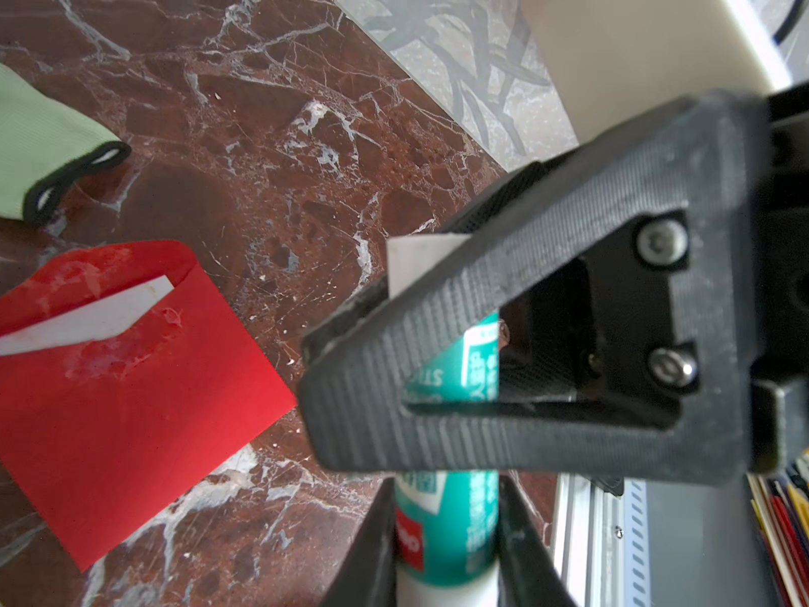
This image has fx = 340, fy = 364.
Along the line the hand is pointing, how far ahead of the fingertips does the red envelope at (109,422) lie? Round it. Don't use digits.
Seven centimetres
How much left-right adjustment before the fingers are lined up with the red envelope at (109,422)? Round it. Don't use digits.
Seventeen centimetres to the left
